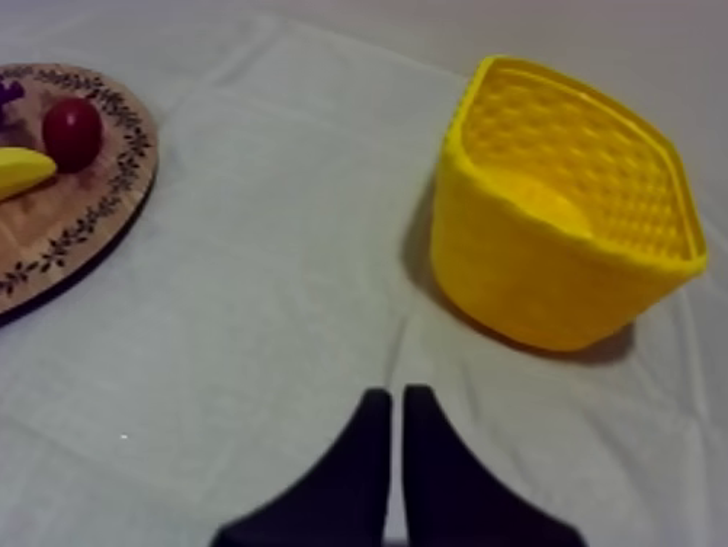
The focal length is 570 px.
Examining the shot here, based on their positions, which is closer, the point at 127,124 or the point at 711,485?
the point at 711,485

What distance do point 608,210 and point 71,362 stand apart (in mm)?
417

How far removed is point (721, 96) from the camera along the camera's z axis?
0.539 m

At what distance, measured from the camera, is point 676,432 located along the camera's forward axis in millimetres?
336

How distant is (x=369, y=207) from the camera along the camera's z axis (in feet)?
1.364

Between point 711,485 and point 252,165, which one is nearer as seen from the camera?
point 711,485

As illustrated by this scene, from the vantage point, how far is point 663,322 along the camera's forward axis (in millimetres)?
410

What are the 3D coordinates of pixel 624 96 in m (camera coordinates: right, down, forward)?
(0.296, -0.206, 0.579)

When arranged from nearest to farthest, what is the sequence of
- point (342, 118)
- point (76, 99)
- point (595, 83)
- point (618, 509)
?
point (618, 509) < point (76, 99) < point (342, 118) < point (595, 83)

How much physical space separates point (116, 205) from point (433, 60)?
41.0 cm

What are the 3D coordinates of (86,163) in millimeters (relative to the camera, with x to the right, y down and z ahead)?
(-202, -78, 369)

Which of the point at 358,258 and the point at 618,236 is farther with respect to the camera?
the point at 618,236

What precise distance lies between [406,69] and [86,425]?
19.11 inches

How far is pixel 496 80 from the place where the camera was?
0.422 m

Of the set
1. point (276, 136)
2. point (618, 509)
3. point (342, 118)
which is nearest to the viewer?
point (618, 509)

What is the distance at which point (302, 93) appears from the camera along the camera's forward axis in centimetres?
50.3

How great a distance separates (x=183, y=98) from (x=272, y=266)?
20.7 centimetres

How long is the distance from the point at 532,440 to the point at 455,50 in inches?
18.05

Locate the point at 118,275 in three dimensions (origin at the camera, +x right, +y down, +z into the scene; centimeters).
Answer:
(-14.9, 0.1, 31.9)

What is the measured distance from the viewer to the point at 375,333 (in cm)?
33.7

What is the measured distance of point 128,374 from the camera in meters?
0.278

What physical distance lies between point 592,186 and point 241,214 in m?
0.294

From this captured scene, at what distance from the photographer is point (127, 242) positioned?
338 mm
